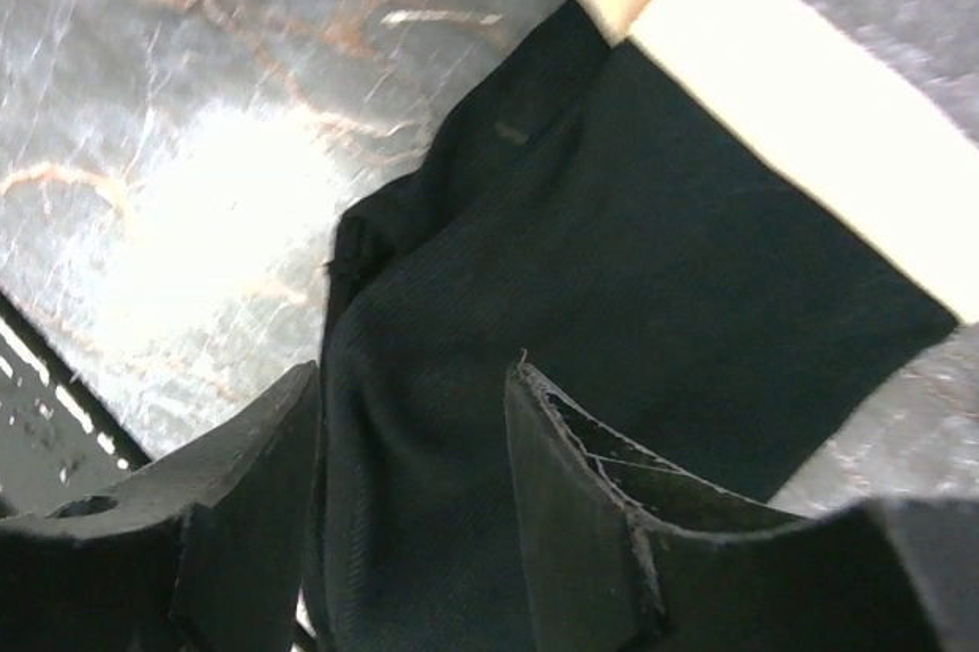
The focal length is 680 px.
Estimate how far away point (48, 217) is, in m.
0.21
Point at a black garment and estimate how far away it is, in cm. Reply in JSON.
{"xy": [592, 243], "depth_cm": 18.8}
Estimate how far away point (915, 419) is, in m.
0.20
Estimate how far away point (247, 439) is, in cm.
9.9
